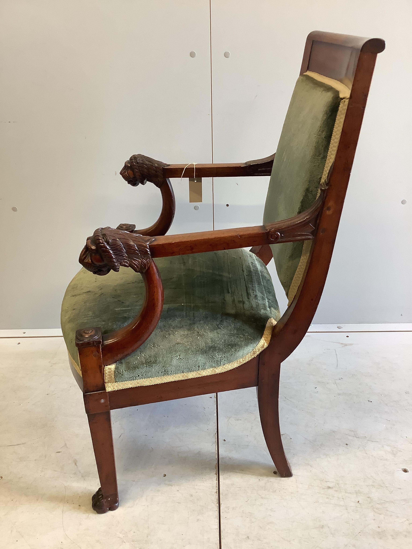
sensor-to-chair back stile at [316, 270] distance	1.30 m.
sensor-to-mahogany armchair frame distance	1.35 m.
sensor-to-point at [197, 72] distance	1.81 m.
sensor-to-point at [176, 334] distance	1.33 m.
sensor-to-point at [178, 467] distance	1.60 m.
